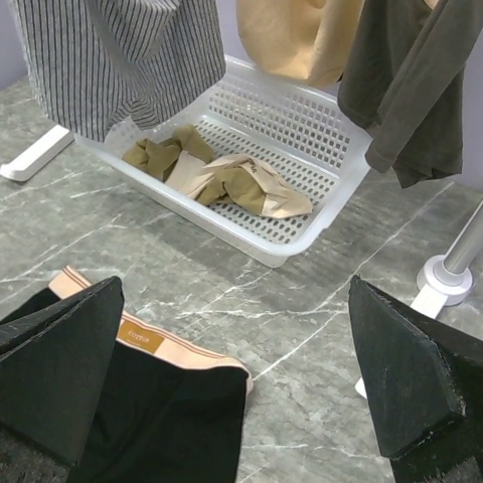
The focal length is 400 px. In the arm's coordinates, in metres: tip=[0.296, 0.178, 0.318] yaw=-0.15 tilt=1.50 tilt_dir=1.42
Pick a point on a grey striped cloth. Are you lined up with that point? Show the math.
Grey striped cloth: pixel (109, 60)
Going straight down, the gripper lands at: (250, 434)
Error right in the image: about -0.149 m
Error up in the image: about 0.328 m
Image right, in the arm's axes = (cos(yaw), sin(yaw)) = (cos(-0.15), sin(-0.15)) = (0.989, -0.149)
Image up, in the arm's axes = (-sin(yaw), cos(yaw)) = (0.149, 0.989)
Move = error right * image right + error up * image up = -0.149 * (0.989, -0.149) + 0.328 * (0.149, 0.989) = (-0.098, 0.347) m
New position = tip + move = (0.296, 0.178) + (-0.098, 0.347) = (0.198, 0.525) m
Length of the move = sqrt((-0.098)^2 + 0.347^2) = 0.361 m
Lined up (within 0.02 m)? 0.361 >= 0.02, so no
